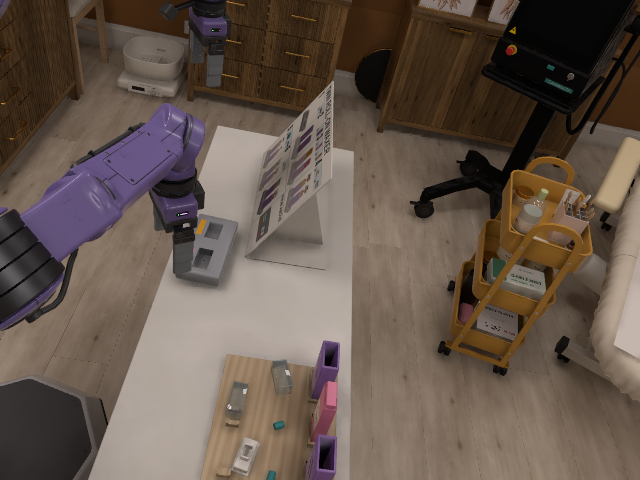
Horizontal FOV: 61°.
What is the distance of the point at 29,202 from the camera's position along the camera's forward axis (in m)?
2.405

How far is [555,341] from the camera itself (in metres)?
2.400

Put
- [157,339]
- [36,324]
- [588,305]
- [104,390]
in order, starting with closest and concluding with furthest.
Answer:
[157,339] < [104,390] < [36,324] < [588,305]

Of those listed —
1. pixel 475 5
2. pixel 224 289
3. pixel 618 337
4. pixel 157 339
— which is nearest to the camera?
pixel 157 339

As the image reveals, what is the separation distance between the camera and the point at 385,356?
2166 millimetres

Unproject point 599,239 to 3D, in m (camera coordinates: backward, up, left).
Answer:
(-3.024, 0.003, -1.564)

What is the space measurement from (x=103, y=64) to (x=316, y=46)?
1386mm

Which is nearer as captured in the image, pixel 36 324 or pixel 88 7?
pixel 36 324

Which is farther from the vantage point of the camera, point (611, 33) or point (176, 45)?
point (176, 45)

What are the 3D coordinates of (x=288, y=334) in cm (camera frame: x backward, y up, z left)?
(-111.7, -19.5, 6.5)

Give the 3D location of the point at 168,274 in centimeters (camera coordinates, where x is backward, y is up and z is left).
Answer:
(-117.1, -7.5, 32.8)

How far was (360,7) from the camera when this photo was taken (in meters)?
3.293

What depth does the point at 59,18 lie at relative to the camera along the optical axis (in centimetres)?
264.0

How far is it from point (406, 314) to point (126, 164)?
188.6cm

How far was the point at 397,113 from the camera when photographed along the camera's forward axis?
130.37 inches

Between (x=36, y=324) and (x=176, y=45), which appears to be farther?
(x=176, y=45)

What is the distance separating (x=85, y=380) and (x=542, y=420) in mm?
1693

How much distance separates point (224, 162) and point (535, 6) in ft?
4.997

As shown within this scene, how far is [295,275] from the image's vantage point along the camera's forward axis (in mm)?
1240

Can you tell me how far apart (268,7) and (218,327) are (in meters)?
2.265

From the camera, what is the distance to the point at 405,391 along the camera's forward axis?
2.065m

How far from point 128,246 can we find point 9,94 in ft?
2.684

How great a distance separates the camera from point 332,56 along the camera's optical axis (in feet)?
9.889
